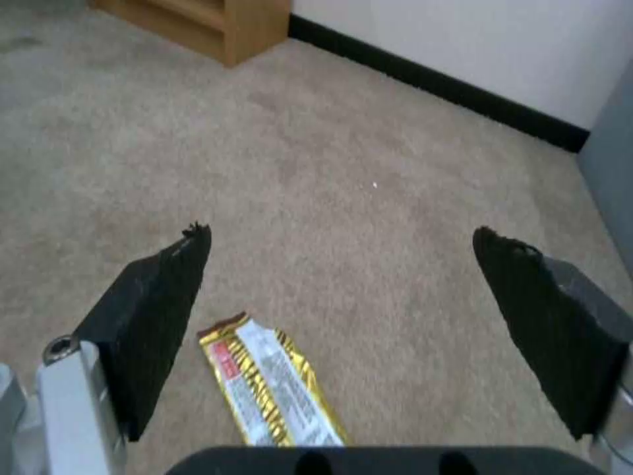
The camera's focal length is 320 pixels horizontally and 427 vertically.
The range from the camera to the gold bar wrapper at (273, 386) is 10.9 inches.
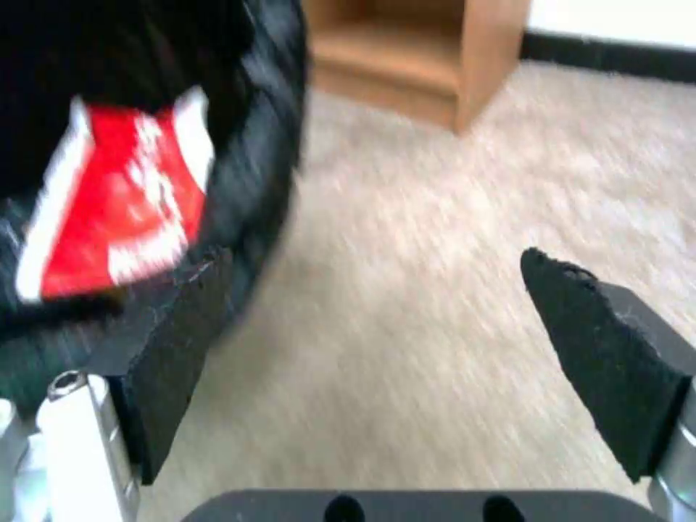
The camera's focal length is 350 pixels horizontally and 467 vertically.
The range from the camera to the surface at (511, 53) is 28.5 inches.
